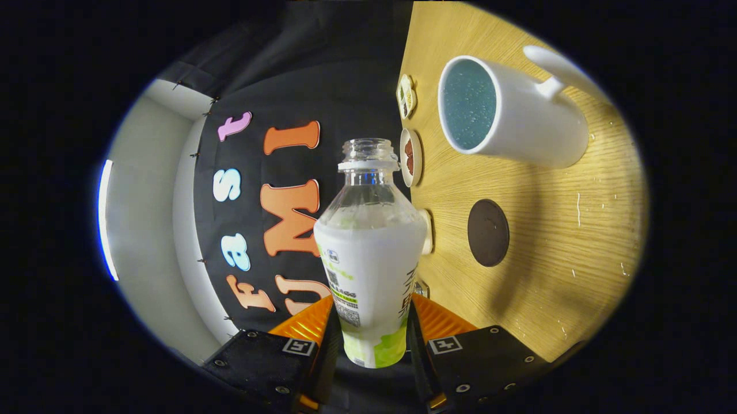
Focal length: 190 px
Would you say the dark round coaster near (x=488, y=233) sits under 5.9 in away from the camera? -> nope
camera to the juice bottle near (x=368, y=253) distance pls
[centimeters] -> 7.8 cm
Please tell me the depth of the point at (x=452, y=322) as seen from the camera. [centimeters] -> 8.6 cm
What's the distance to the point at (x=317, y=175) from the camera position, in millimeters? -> 745 mm
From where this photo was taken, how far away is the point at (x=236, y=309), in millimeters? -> 847 mm
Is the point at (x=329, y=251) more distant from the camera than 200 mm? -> nope
